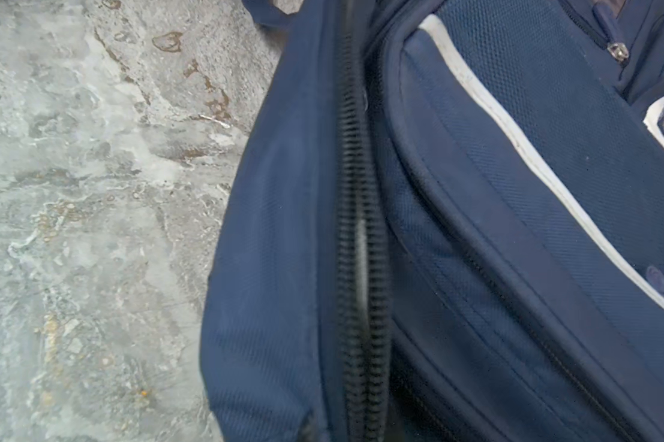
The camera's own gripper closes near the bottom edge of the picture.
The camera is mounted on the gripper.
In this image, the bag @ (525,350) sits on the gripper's right.
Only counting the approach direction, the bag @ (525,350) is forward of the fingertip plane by 30 mm.
